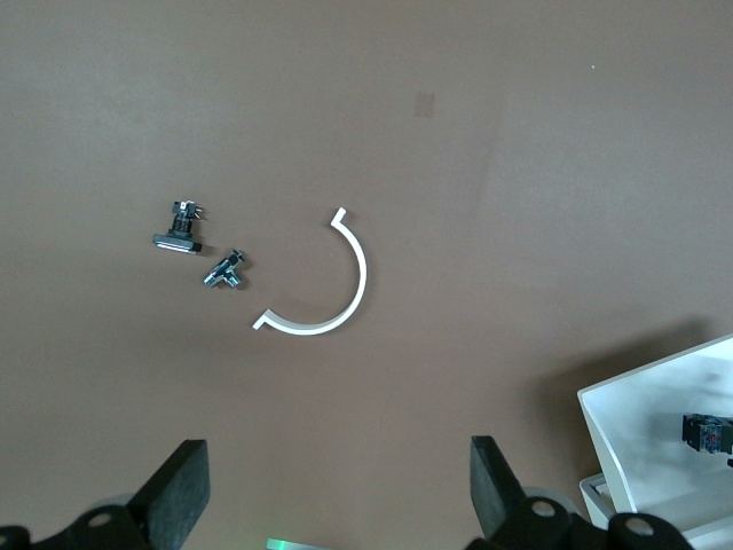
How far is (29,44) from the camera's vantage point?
1.793 feet

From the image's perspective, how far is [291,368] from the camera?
609mm

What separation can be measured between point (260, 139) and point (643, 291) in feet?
1.781

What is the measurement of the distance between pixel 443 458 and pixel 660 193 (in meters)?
0.461

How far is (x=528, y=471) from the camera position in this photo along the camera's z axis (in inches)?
24.83

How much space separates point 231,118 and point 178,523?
526 mm

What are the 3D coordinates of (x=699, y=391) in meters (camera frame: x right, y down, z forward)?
(0.443, 0.150, 0.592)

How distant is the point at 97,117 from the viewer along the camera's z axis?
559mm

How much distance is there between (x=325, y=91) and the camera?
0.554m

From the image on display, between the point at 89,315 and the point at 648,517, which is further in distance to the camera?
the point at 89,315

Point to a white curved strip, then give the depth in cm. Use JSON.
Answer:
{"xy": [348, 311], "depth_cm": 58.6}

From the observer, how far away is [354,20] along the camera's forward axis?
1.777ft

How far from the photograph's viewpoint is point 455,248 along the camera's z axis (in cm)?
58.4

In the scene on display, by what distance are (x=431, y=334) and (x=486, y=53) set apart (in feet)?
1.193

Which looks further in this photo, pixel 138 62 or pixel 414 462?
pixel 414 462

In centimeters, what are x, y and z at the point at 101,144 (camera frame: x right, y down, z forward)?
(-34.5, -17.3, 56.5)

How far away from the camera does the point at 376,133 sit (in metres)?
0.562

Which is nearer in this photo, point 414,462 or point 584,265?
point 584,265
